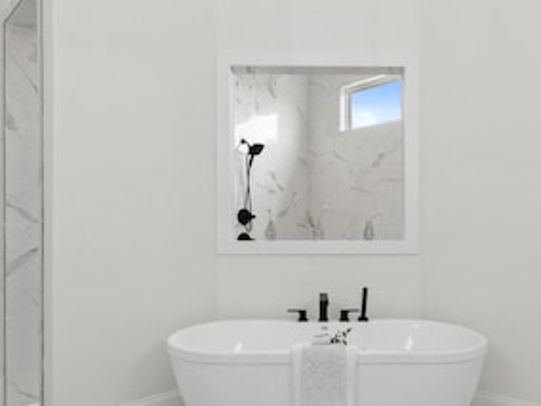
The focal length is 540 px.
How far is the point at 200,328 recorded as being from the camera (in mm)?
2545

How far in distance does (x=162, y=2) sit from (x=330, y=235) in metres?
1.44

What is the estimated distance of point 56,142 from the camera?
233cm

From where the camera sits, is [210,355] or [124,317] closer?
[210,355]

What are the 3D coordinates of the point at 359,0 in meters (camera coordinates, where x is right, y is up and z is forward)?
(0.48, 1.06, 2.88)

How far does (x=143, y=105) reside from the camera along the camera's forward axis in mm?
2644

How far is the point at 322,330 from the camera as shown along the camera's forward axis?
2588mm

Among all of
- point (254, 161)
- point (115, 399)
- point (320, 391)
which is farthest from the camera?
point (254, 161)

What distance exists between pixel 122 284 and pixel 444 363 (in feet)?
4.83

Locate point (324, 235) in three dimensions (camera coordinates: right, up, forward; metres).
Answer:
(0.30, -0.18, 2.87)

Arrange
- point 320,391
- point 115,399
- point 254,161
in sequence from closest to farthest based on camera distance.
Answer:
1. point 320,391
2. point 115,399
3. point 254,161

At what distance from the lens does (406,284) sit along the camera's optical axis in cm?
279

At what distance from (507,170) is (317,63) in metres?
1.12

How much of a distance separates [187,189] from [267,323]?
798 millimetres

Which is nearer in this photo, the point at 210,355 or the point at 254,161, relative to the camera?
the point at 210,355

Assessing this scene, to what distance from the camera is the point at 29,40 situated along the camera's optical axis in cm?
304

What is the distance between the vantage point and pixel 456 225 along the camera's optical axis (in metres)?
2.67

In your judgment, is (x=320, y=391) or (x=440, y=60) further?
(x=440, y=60)

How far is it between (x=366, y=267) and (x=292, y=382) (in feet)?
3.34

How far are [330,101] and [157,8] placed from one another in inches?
38.7

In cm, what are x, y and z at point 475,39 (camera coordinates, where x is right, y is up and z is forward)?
(102, 80, 263)

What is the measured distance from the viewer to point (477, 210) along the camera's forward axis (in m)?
2.59

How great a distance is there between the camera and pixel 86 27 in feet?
8.09
